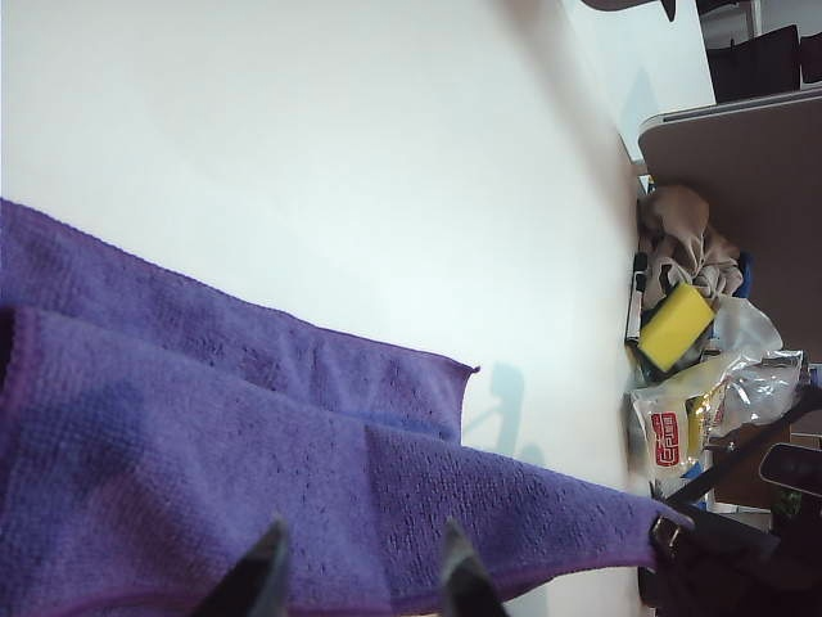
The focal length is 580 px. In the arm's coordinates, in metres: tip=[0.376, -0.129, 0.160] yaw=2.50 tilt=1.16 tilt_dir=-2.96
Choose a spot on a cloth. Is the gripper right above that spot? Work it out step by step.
Cloth: at (58, 269)
Spot straight below the gripper: (39, 499)
Error right in the picture ~ -0.002 m
Error up in the picture ~ 0.062 m
Picture right, in the arm's axes = (cos(yaw), sin(yaw)) = (cos(2.50), sin(2.50)) = (-0.801, 0.598)
Picture up, in the arm's axes = (-sin(yaw), cos(yaw)) = (-0.598, -0.801)
Move = error right * picture right + error up * picture up = -0.002 * (-0.801, 0.598) + 0.062 * (-0.598, -0.801) = (-0.035, -0.051) m
Target = tip + move = (0.376, -0.129) + (-0.035, -0.051) = (0.341, -0.180) m
Length of the move = sqrt((-0.035)**2 + (-0.051)**2) = 0.062 m
Lined up (within 0.02 m)? 0.062 >= 0.02, so no
